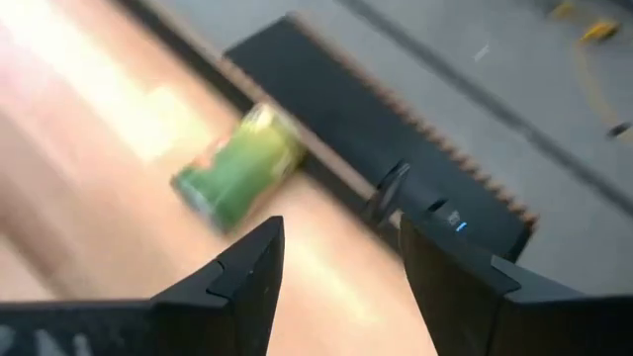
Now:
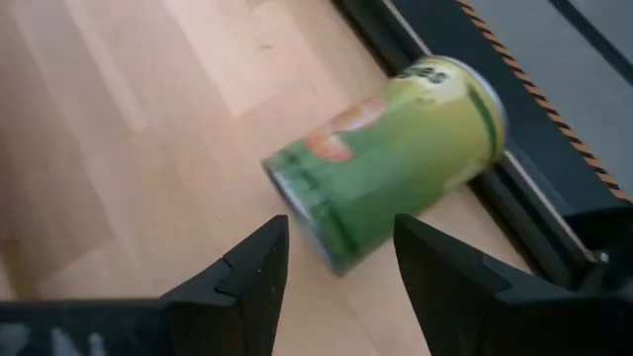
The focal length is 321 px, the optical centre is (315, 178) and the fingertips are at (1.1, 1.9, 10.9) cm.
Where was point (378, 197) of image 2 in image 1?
[240, 185]
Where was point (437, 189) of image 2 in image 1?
[268, 175]
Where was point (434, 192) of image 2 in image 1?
[268, 177]
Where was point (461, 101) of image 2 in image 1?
[268, 126]
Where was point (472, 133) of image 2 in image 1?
[275, 142]
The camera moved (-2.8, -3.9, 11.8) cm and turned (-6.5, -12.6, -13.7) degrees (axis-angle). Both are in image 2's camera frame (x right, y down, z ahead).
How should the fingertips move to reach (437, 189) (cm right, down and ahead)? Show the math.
Same point in image 1: (268, 175)
Lens distortion: small
Corrected for the turn = (268, 175) rotated by (6.5, 12.6, 13.7) degrees = (345, 136)
Parallax in x = 345 - 437 = -92 px
Pixels from centre = 345 - 315 = 30 px
Depth = (focal length * move right - pixels from centre * move ahead) / parallax = (321 * (-2.8) - 30 * 11.8) / (-92) = (-898.8 - 354) / (-92) = -1252.8 / (-92) = 13.6 cm
Right of the camera = (x - centre x) * depth / focal length = (437 - 315) * 13.6 / 321 = 5.2 cm
Down from the camera = (y - centre y) * depth / focal length = (189 - 178) * 13.6 / 321 = 0.5 cm
From the fingertips = (right, down, depth) - fingertips = (5.2, 0.5, 13.6) - (1.1, 1.9, 10.9) = (4.1, -1.4, 2.7) cm
If I closed now, would that point be between the fingertips? no
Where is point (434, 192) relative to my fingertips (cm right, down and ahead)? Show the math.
Same point in image 1: (268, 177)
Lens distortion: small
Corrected for the turn = (268, 177) rotated by (6.5, 12.6, 13.7) degrees = (344, 138)
Parallax in x = 344 - 434 = -90 px
Pixels from centre = 344 - 315 = 29 px
Depth = (focal length * move right - pixels from centre * move ahead) / parallax = (321 * (-2.8) - 29 * 11.8) / (-90) = (-898.8 - 342.2) / (-90) = -1241 / (-90) = 13.8 cm
Right of the camera = (x - centre x) * depth / focal length = (434 - 315) * 13.8 / 321 = 5.1 cm
Down from the camera = (y - centre y) * depth / focal length = (192 - 178) * 13.8 / 321 = 0.6 cm
From the fingertips = (right, down, depth) - fingertips = (5.1, 0.6, 13.8) - (1.1, 1.9, 10.9) = (4.0, -1.3, 2.9) cm
If I closed now, would that point be between the fingertips? no
